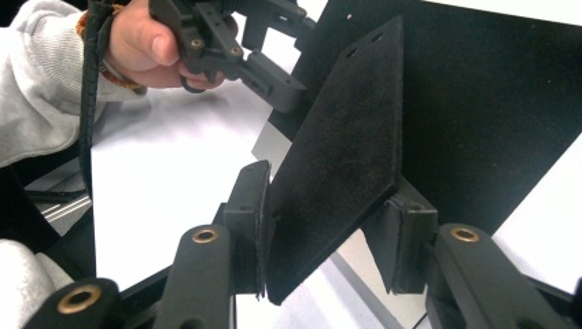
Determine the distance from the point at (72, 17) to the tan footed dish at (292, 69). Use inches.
I don't see the tan footed dish anywhere in the frame.
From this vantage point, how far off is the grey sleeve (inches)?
The depth is 10.1 in.
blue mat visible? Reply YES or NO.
NO
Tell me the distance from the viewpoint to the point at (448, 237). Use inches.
Roughly 2.6 in from the viewpoint.
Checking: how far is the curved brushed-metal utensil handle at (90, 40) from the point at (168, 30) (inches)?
I can't tell, because I don't see any curved brushed-metal utensil handle.
